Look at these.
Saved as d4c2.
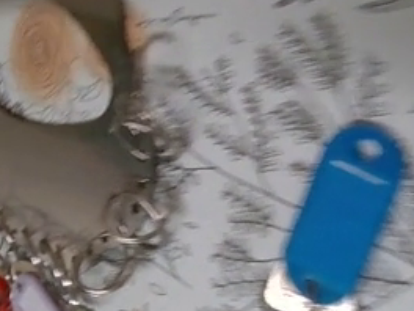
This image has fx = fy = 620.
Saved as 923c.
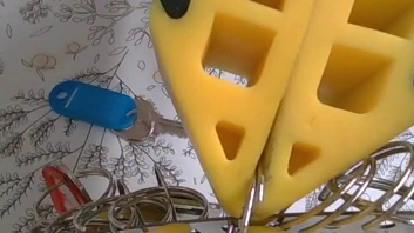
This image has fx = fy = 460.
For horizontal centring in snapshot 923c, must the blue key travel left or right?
right

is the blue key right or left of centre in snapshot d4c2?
right

